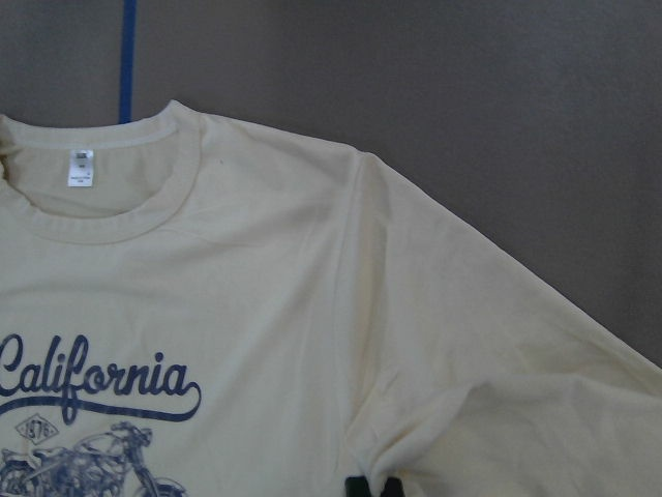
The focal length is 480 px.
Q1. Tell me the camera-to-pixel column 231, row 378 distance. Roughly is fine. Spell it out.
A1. thirty centimetres

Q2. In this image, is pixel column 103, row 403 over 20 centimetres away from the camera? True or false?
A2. true

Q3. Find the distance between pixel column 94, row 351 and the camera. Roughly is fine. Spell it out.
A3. thirty-four centimetres

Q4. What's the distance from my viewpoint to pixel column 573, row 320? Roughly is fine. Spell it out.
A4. twenty-six centimetres

